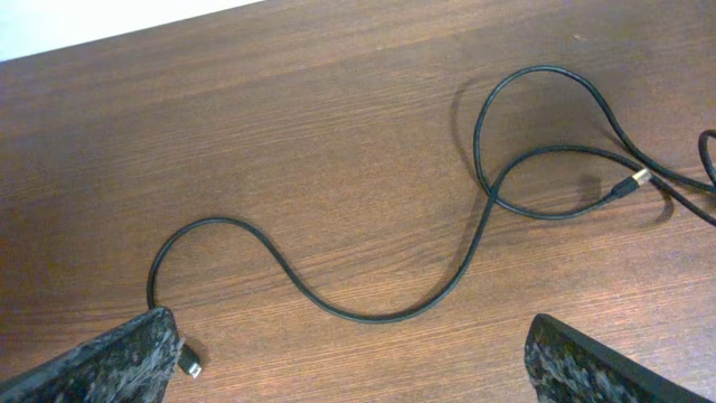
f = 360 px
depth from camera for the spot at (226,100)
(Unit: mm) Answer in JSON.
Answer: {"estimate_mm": 453}
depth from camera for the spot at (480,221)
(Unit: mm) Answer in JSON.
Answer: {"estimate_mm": 351}
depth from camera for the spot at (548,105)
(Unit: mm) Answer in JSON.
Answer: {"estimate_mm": 398}
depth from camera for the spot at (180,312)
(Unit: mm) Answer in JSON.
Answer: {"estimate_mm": 347}
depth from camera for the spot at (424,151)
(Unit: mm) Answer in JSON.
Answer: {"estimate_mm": 391}
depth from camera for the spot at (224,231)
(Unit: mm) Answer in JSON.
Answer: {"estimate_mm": 378}
